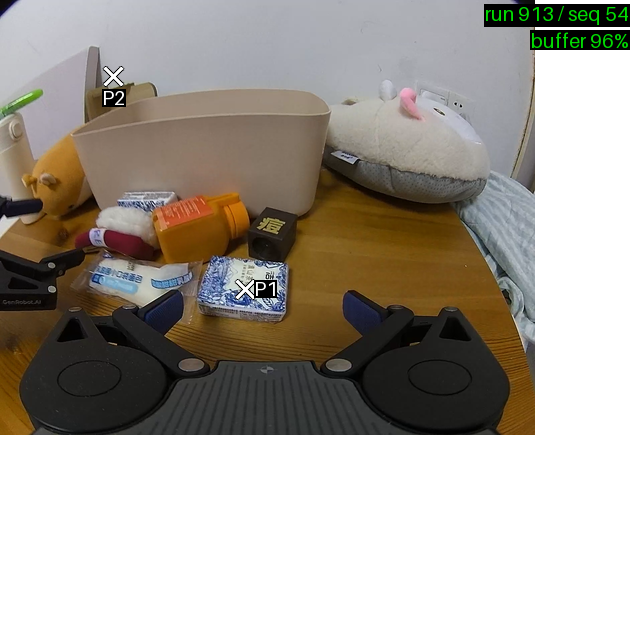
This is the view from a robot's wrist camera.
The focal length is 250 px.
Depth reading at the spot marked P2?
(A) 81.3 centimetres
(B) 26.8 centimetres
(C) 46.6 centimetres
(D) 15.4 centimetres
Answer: (C) 46.6 centimetres
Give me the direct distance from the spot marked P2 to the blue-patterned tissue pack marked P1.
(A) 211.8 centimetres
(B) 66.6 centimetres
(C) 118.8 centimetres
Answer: (B) 66.6 centimetres
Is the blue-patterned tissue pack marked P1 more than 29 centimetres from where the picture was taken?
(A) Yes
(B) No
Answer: (B) No
